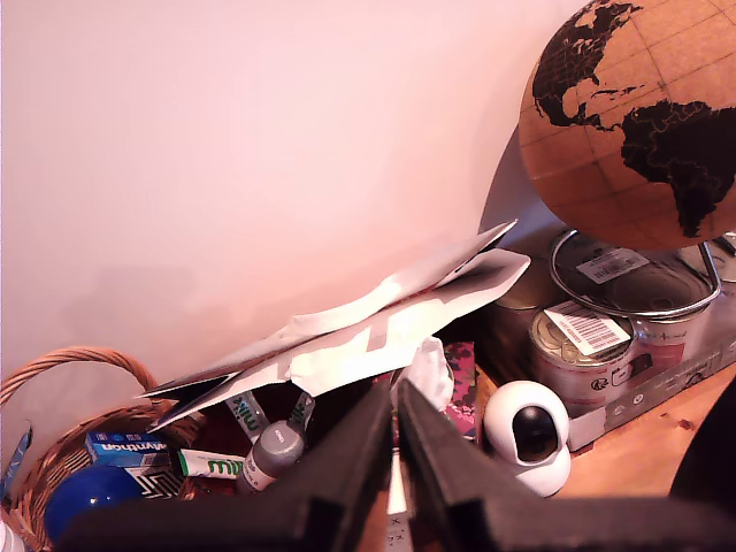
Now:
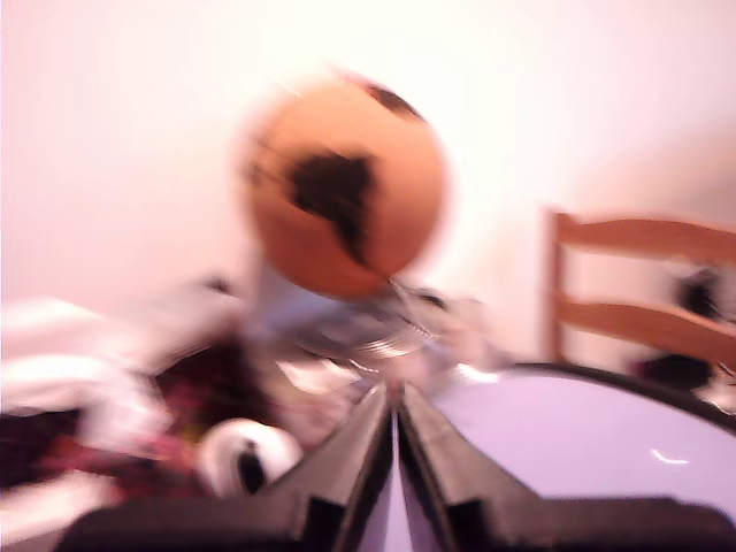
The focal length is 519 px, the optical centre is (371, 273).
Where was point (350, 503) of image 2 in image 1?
on the gripper
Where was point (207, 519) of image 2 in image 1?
on the gripper
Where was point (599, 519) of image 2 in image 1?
on the gripper
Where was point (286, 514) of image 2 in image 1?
on the gripper
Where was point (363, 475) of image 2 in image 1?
on the gripper
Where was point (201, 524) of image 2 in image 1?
on the gripper
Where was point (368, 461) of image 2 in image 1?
on the gripper
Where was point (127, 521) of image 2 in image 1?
on the gripper
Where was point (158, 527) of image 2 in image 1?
on the gripper
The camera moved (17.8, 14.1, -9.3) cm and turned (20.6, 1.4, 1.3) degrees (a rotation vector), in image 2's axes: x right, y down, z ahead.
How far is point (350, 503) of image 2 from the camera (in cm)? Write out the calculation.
Same point in image 1: it moves with the camera, so can't triangulate
Depth ≈ 7.8 cm
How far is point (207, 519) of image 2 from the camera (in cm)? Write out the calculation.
Same point in image 1: it moves with the camera, so can't triangulate
Depth ≈ 5.6 cm
